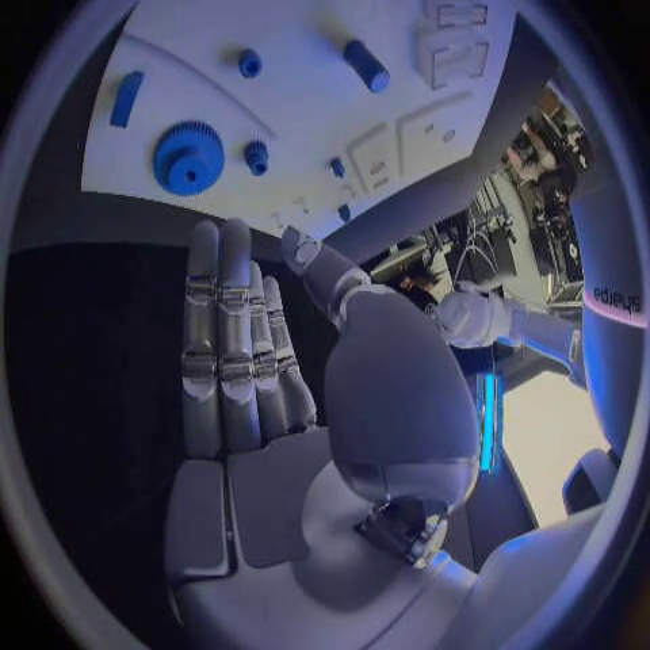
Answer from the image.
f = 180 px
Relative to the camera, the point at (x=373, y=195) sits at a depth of 29.0 centimeters.
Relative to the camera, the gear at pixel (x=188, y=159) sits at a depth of 9.3 centimeters.
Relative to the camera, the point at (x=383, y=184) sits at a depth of 26.3 centimeters.
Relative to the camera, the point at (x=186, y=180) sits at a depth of 10.7 centimeters.
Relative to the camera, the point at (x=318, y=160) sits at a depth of 18.3 centimeters.
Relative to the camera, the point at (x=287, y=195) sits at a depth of 22.0 centimeters.
